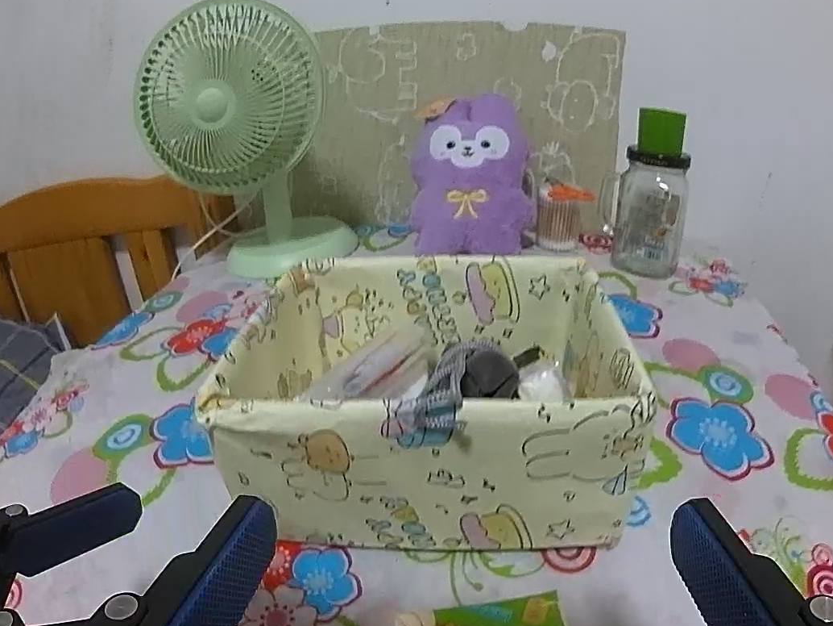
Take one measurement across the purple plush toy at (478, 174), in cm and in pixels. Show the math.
Physical size ≈ 12.9 cm
Opposite edges: (412, 174), (523, 174)
Size in pixels = 523 − 412 = 111 px
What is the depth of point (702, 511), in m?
0.10
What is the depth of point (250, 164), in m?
0.45
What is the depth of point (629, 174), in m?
0.50
